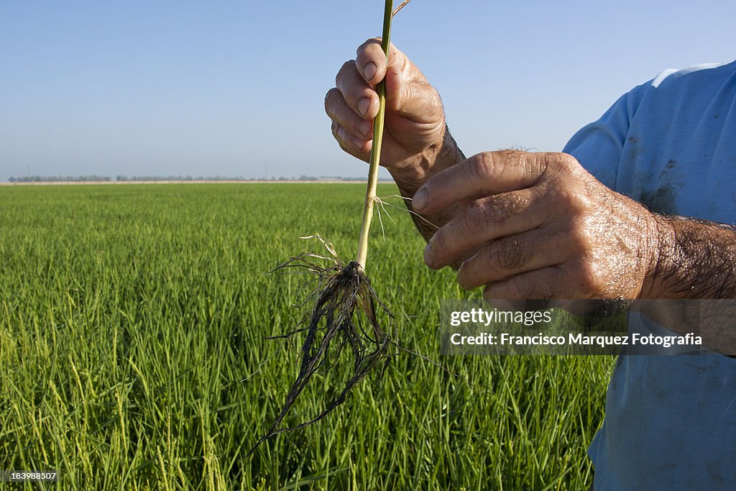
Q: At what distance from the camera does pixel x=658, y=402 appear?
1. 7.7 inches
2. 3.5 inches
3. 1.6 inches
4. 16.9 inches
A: 4
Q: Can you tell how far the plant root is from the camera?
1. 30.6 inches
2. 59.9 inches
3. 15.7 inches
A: 3
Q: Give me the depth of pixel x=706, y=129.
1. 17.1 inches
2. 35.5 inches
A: 1
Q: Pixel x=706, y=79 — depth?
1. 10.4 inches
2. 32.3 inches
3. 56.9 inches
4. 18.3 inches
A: 4
